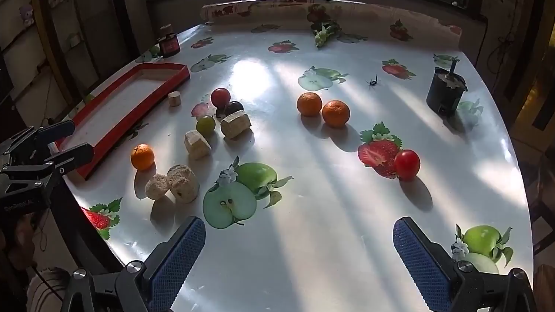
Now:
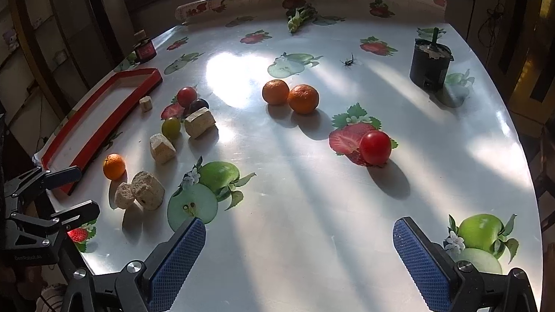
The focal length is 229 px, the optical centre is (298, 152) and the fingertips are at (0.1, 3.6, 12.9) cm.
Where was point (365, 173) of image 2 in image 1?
[390, 184]
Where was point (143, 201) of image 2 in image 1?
[179, 193]
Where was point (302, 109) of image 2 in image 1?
[335, 122]
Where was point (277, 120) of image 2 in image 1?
[310, 130]
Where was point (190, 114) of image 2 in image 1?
[227, 115]
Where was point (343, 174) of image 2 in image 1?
[370, 184]
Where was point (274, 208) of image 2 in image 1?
[311, 209]
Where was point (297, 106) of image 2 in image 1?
[331, 120]
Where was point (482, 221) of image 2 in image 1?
[483, 231]
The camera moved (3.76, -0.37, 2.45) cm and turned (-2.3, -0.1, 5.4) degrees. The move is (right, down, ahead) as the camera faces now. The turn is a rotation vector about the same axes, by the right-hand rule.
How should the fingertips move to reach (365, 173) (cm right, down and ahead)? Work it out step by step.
In image 1: (390, 184)
Lens distortion: too large to triangulate
Estimated depth ≈ 20.7 cm
Right of the camera ≈ 6.3 cm
Down from the camera ≈ 1.9 cm
From the fingertips = (right, down, depth) - fingertips = (6.3, 1.9, 20.7) - (0.1, 3.6, 12.9) = (6.2, -1.7, 7.8) cm
Is that point where the fingertips would close? no
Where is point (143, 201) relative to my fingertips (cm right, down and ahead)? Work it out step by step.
In image 1: (179, 193)
Lens distortion: too large to triangulate
Estimated depth ≈ 19.1 cm
Right of the camera ≈ -15.8 cm
Down from the camera ≈ 5.0 cm
From the fingertips = (right, down, depth) - fingertips = (-15.8, 5.0, 19.1) - (0.1, 3.6, 12.9) = (-15.9, 1.4, 6.2) cm
Is that point where the fingertips would close? no
